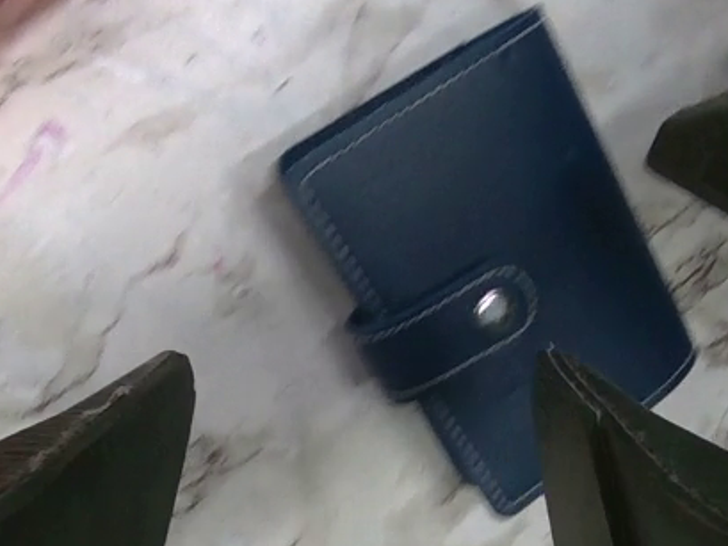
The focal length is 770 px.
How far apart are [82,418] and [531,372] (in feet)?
0.384

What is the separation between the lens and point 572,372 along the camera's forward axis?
12.7cm

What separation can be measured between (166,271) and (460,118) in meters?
0.076

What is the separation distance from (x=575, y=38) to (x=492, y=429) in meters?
0.105

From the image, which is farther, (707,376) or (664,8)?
(707,376)

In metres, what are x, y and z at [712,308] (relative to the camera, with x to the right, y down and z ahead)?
(0.105, 0.011, 0.226)

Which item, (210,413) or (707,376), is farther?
(707,376)

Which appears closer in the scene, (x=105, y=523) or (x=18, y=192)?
(x=105, y=523)

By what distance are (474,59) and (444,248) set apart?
44 millimetres

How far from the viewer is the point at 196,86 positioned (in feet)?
0.580

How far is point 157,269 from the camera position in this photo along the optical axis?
180 millimetres

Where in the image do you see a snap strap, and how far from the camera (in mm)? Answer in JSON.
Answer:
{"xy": [493, 310], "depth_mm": 178}

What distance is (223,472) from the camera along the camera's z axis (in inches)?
7.50

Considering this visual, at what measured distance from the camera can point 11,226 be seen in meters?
0.170

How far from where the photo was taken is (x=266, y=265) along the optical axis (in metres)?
0.187

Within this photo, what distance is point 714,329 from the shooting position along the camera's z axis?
0.227 m

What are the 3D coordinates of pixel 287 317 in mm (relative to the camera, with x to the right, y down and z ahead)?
(-18, 11, 190)

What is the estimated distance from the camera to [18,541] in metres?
0.080
